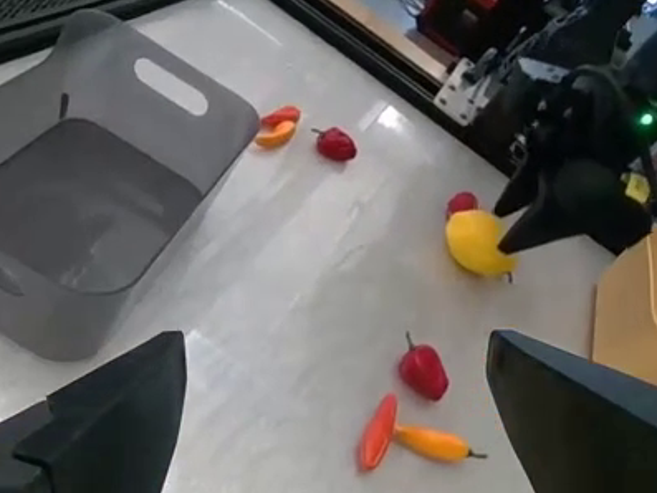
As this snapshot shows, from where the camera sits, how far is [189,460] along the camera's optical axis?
0.895ft

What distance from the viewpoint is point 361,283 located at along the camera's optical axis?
0.425 metres

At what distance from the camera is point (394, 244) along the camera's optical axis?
47.9 centimetres

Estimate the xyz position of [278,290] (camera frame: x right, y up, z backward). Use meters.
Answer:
(-0.036, -0.031, -0.379)

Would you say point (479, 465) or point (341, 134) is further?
point (341, 134)

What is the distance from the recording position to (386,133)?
0.603 m

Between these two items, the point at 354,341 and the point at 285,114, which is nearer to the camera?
the point at 354,341

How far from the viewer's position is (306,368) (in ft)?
1.144

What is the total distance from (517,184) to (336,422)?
0.273m

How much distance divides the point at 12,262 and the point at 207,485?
14.8 cm

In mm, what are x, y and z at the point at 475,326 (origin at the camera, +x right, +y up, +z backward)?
(123, -68, -460)

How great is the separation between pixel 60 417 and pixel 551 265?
58.8cm

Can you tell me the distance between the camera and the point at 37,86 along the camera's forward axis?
33.4 cm

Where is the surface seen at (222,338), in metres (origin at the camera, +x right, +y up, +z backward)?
(-0.067, -0.058, -0.331)

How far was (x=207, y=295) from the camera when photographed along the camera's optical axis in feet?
1.134

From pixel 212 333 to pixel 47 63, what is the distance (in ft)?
0.660

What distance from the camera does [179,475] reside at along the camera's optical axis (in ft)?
0.871

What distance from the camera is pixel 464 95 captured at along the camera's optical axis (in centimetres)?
72.7

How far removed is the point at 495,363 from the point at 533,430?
1.7 cm

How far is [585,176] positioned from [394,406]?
0.633 ft

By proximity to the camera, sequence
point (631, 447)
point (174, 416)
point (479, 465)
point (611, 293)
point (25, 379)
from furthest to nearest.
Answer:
point (611, 293), point (479, 465), point (25, 379), point (174, 416), point (631, 447)

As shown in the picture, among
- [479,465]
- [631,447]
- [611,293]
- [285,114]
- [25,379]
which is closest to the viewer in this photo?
[631,447]

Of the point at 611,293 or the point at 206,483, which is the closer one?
the point at 206,483
